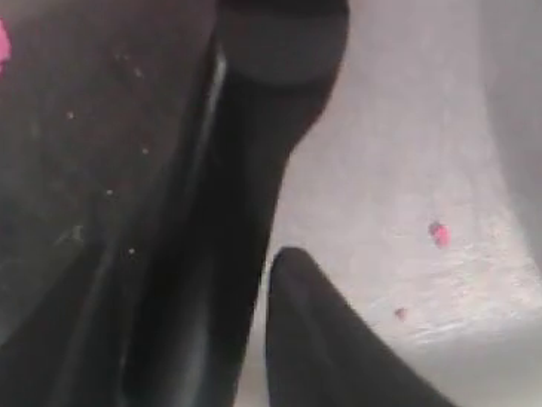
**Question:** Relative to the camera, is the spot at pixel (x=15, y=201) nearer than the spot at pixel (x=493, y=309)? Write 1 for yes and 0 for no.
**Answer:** 1

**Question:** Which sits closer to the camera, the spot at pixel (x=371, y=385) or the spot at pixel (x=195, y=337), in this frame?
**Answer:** spot at pixel (x=371, y=385)

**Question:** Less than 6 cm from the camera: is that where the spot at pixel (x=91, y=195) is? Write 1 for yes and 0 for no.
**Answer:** 0

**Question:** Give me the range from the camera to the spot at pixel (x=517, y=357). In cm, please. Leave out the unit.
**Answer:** 16.2

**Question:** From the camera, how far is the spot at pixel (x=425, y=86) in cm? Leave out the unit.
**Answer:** 13.7

